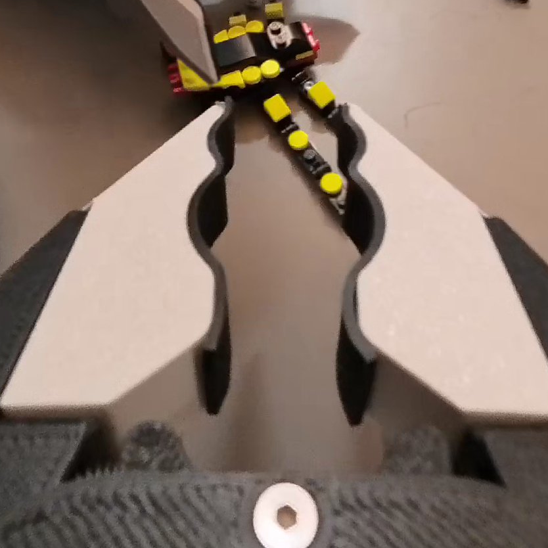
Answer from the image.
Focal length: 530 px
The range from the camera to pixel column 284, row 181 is 21.0 cm.
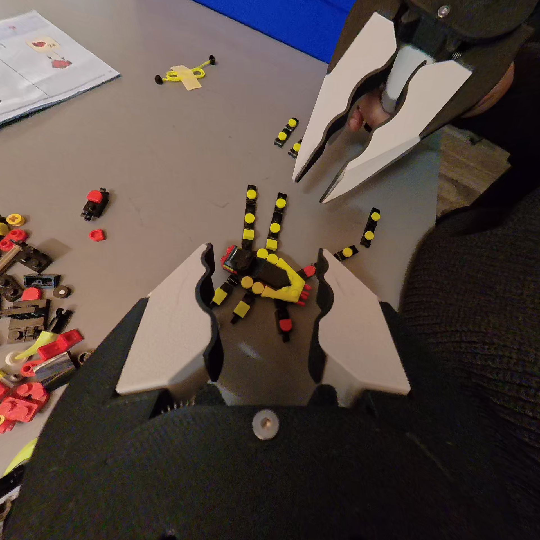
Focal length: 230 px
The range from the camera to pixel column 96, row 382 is 6.2 cm.
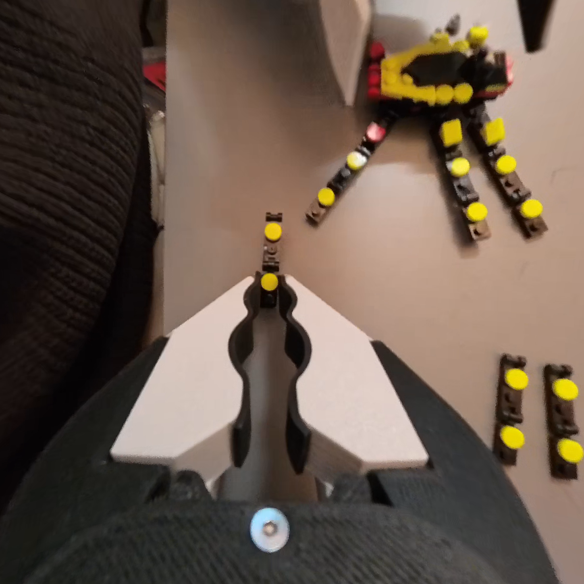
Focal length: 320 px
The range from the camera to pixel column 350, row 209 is 17.3 cm.
